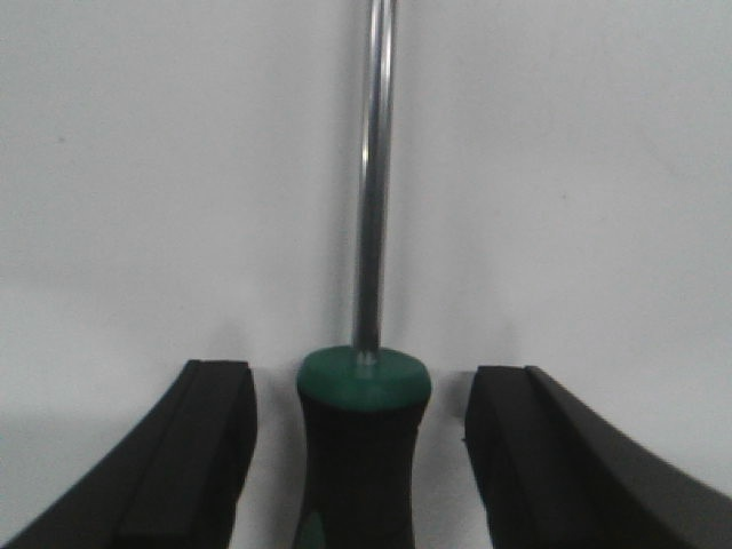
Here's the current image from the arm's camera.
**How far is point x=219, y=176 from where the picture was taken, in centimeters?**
Approximately 12.1 cm

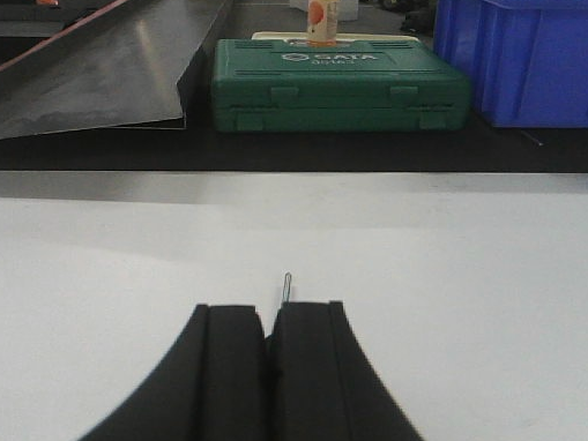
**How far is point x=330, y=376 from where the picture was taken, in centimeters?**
Approximately 9.2 cm

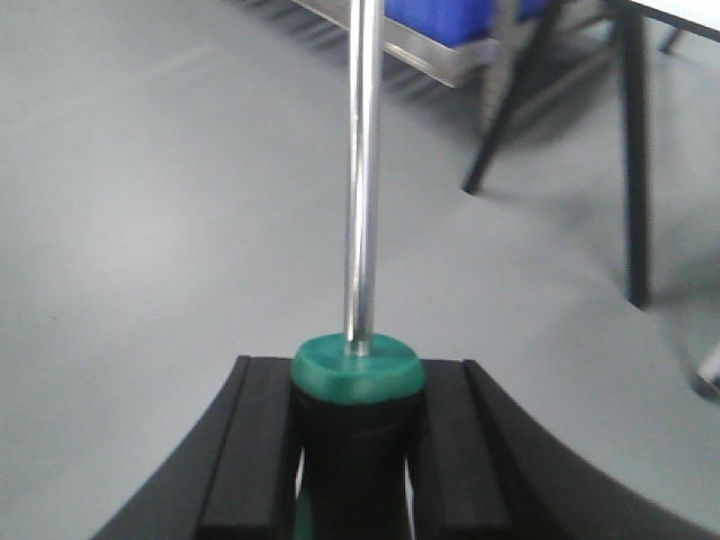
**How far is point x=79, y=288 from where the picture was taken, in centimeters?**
Approximately 151.5 cm

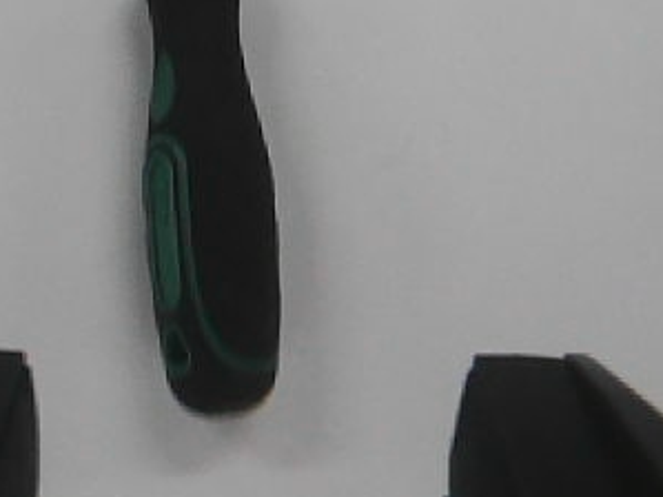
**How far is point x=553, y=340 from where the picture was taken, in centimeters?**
Approximately 27.6 cm

